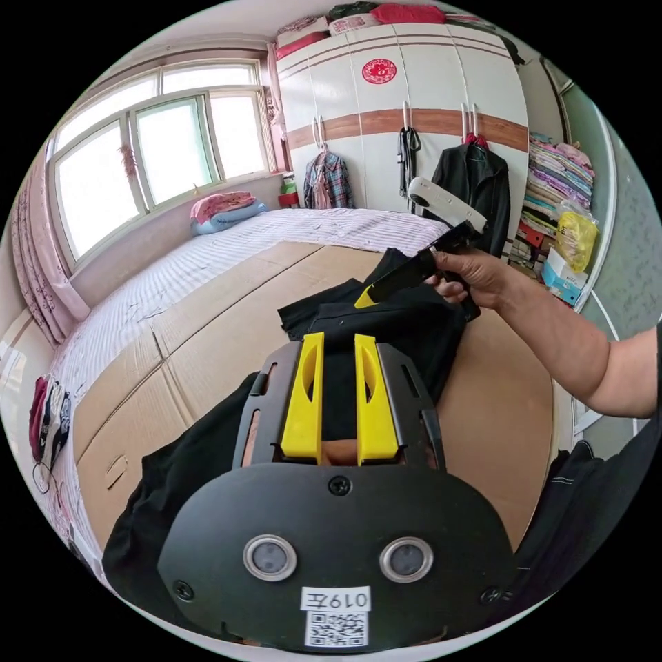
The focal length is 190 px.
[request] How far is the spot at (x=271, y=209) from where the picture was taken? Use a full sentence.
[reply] The spot at (x=271, y=209) lies at roughly 246.4 centimeters from the camera.
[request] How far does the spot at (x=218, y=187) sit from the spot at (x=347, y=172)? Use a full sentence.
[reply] The segment joining the spot at (x=347, y=172) and the spot at (x=218, y=187) has a length of 160.5 centimeters.
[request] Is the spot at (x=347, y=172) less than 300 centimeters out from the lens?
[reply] Yes.
